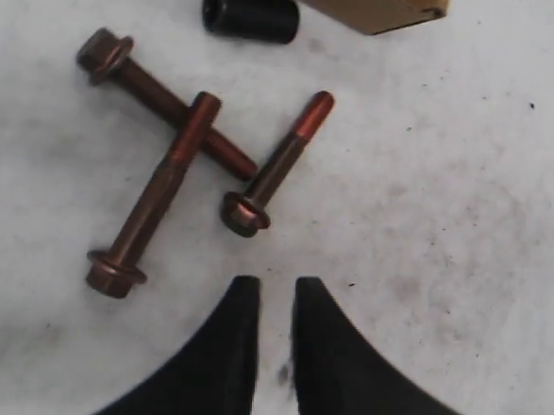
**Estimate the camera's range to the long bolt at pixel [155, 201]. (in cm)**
15.2 centimetres

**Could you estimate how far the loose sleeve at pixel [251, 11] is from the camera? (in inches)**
6.5 inches

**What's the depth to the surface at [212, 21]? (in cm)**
16.4 centimetres

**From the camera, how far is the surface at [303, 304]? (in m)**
0.102 metres

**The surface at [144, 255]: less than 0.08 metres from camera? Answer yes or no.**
no

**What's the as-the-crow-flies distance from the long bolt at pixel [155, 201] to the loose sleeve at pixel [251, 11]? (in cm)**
7.6 centimetres

